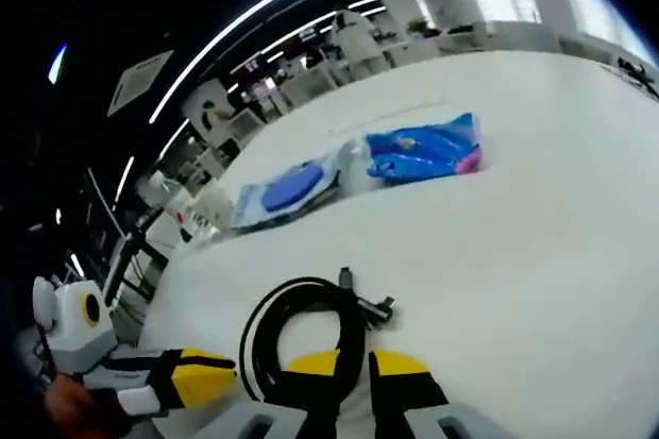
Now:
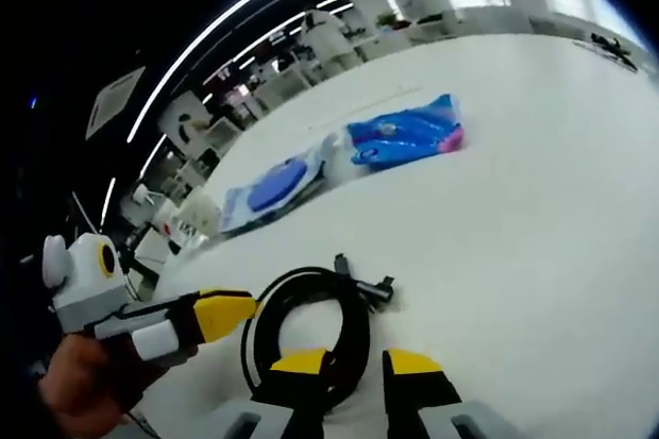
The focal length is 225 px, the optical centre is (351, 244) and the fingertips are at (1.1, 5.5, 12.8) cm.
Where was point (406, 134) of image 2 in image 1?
[424, 150]
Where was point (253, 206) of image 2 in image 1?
[267, 206]
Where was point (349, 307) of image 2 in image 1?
[347, 321]
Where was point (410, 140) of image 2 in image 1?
[428, 157]
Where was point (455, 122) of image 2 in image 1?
[474, 142]
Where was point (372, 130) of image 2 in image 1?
[390, 143]
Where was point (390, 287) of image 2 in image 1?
[389, 308]
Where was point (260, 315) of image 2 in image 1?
[260, 320]
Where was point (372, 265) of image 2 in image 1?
[376, 282]
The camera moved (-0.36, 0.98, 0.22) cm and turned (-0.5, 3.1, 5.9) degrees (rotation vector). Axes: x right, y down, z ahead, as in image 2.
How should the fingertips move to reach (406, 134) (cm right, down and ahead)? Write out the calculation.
Match in image 1: (424, 150)
Lens distortion: too large to triangulate
Depth ≈ 22.2 cm
Right of the camera ≈ 6.1 cm
Down from the camera ≈ -12.1 cm
Offset = (right, down, depth) - fingertips = (6.1, -12.1, 22.2) - (1.1, 5.5, 12.8) = (5.0, -17.6, 9.4) cm
Between the fingers? no
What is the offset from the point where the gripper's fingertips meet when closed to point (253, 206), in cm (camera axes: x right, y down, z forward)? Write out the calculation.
Match in image 1: (267, 206)
Lens distortion: small
With the camera's turn undone = (267, 206) rotated by (0.5, -3.1, -5.9) degrees = (249, 213)
Disparity in y = 213 - 206 = 7 px, too small to triangulate
Depth ≈ 29.6 cm
Right of the camera ≈ -13.9 cm
Down from the camera ≈ -5.4 cm
Offset = (right, down, depth) - fingertips = (-13.9, -5.4, 29.6) - (1.1, 5.5, 12.8) = (-15.0, -10.9, 16.8) cm
Between the fingers? no
